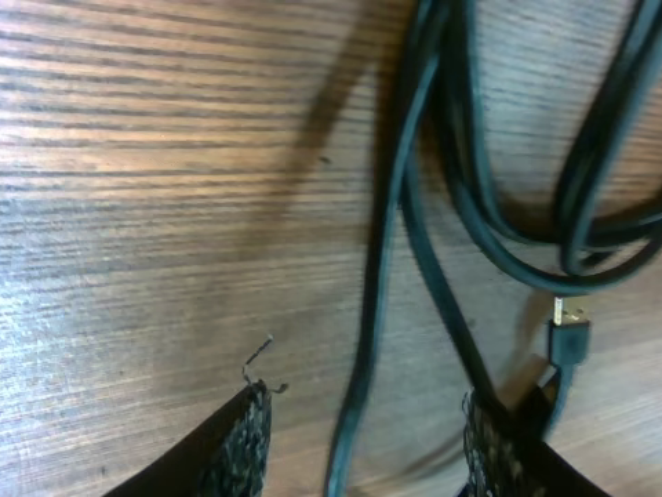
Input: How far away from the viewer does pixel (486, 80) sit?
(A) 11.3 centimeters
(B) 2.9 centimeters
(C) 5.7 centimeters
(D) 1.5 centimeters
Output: (A)
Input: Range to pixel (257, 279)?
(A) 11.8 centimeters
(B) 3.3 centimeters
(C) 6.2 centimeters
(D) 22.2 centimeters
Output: (A)
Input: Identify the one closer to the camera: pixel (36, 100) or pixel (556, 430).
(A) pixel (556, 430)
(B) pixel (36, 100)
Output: (B)
